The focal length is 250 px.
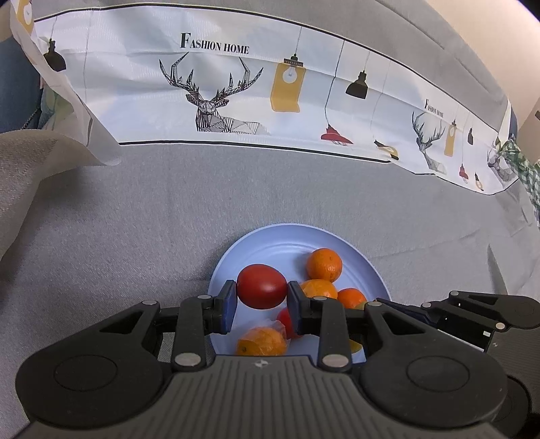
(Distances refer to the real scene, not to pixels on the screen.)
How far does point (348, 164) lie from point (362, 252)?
0.623 feet

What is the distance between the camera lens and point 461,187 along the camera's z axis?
2.001 feet

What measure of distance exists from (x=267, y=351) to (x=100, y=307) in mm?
148

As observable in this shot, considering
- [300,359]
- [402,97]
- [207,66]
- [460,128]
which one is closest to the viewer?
[300,359]

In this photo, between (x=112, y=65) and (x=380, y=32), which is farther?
(x=380, y=32)

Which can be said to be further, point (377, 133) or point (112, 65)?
point (377, 133)

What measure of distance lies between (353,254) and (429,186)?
39.1 centimetres

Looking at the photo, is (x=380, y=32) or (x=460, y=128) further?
(x=460, y=128)

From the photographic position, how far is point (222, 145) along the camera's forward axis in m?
0.355

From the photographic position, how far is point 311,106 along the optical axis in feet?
1.578

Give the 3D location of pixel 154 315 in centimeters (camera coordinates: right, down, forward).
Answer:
(-4.1, 3.4, 8.3)

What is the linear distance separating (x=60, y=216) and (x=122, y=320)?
22.1 cm

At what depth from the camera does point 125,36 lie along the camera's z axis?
269 mm

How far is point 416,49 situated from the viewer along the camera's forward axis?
1.355 feet

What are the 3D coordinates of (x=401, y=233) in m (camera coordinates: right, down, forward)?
(0.221, 0.013, 0.357)

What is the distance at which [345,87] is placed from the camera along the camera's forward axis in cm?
46.7

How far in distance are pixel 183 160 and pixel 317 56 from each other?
34.3 cm

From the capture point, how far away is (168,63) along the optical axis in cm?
33.6

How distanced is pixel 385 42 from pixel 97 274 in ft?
2.148

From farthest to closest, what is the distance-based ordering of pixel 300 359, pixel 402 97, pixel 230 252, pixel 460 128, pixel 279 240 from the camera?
pixel 460 128 > pixel 402 97 > pixel 279 240 > pixel 230 252 > pixel 300 359

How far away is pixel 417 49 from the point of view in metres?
0.412

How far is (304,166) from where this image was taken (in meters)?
0.380

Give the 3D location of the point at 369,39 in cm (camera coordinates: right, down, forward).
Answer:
(22.7, -39.8, 38.9)
